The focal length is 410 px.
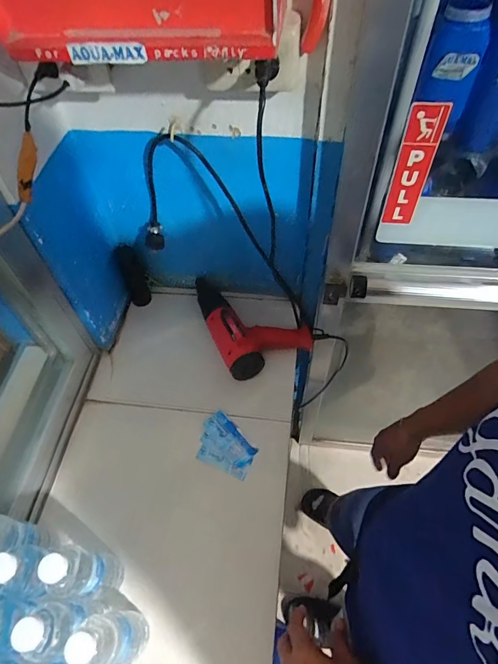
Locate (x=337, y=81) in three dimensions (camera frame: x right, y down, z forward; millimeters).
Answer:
(117, -333, 539)

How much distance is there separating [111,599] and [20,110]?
0.68 m

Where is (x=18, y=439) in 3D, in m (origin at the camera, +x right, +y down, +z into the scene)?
(-0.398, 0.186, 0.702)

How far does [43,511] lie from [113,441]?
15.6 centimetres

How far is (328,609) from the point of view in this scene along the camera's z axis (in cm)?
119.5

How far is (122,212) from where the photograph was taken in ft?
2.63

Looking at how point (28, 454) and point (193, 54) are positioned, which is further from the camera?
point (28, 454)

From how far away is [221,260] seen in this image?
0.89m

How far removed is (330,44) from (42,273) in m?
0.54

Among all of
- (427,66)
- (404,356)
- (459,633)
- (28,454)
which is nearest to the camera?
(459,633)

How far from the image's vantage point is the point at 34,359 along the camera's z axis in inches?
33.38

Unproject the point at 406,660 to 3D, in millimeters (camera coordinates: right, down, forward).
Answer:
(147, 307, 379)

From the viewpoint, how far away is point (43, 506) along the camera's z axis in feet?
2.30

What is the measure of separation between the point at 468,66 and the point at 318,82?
92.6 cm

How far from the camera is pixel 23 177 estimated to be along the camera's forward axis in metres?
0.52

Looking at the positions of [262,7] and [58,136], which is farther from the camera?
[58,136]

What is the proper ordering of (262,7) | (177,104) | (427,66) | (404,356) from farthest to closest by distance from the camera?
1. (404,356)
2. (427,66)
3. (177,104)
4. (262,7)

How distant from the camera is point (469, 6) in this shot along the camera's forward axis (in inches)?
42.74

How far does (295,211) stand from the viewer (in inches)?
29.57

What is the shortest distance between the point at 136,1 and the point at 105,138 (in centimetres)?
23.8

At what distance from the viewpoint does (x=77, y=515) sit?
2.274 ft

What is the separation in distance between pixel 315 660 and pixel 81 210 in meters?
0.79

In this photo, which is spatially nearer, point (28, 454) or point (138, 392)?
point (28, 454)
